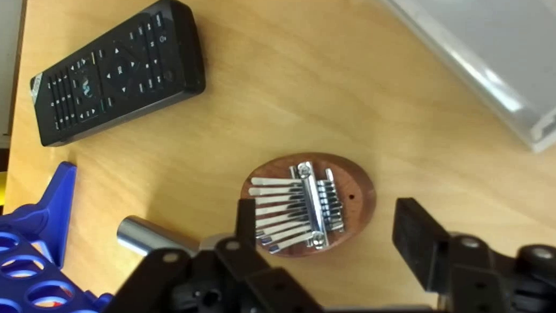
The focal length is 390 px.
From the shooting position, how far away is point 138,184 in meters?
0.285

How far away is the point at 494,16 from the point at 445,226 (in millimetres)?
93

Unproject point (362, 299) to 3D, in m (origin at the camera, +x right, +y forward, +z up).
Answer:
(0.044, 0.205, -0.075)

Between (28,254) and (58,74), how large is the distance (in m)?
0.129

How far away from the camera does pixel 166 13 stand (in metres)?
0.221

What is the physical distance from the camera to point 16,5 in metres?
1.765

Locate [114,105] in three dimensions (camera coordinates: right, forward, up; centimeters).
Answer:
(-10.5, 24.9, 3.3)

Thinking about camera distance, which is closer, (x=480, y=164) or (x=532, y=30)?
(x=532, y=30)

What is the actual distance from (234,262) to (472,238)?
7.6 cm

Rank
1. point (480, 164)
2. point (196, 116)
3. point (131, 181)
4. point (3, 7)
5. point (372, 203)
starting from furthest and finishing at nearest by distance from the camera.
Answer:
point (3, 7), point (131, 181), point (196, 116), point (372, 203), point (480, 164)

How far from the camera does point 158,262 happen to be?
109 millimetres

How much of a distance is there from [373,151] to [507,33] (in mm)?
82

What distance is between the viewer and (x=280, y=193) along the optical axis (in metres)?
0.201

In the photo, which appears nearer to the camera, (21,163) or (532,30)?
(532,30)

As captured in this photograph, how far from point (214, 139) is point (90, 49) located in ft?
0.344

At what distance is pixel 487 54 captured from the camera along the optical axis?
0.129 meters

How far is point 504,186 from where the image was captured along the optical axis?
0.553 feet

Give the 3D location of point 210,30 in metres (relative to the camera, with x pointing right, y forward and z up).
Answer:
(-0.042, 0.241, 0.077)

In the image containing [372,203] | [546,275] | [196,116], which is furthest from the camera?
[196,116]

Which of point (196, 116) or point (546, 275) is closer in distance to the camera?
point (546, 275)

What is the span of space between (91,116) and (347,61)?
0.572 feet

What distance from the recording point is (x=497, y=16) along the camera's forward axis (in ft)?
0.413

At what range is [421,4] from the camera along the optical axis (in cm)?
13.7
